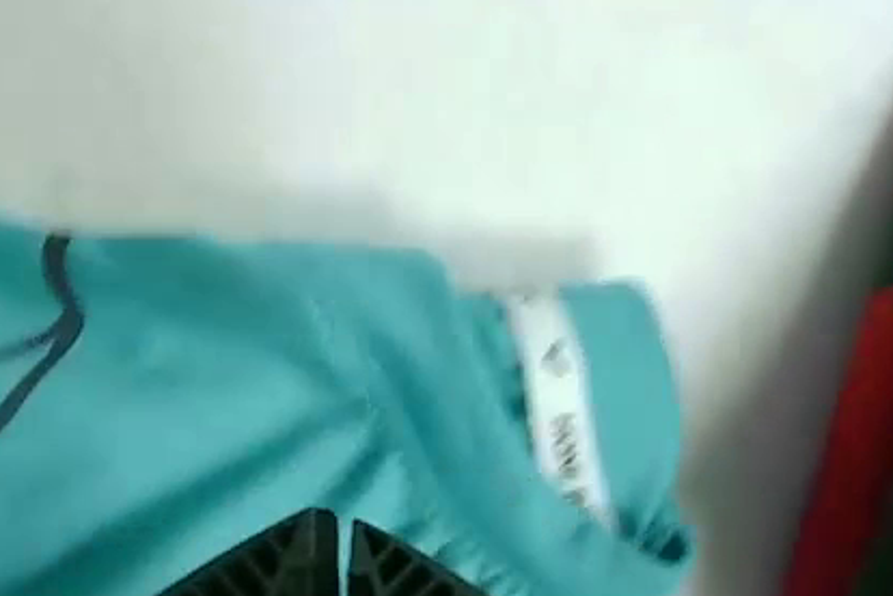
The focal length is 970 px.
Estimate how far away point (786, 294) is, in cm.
18.6
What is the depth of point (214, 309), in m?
0.180
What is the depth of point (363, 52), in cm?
17.6
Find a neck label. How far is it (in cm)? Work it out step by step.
Pixel: (561, 415)
Edge pixels: (536, 294), (580, 505)
Apparent size = sqrt((580 - 536)^2 + (505 - 294)^2) = 216 px
Actual size ≈ 4.0 cm
Distance = focal length * actual size / apparent size = 970 * 4.0 / 216 = 18.0 cm
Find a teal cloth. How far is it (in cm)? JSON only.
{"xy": [1, 467], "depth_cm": 18.2}
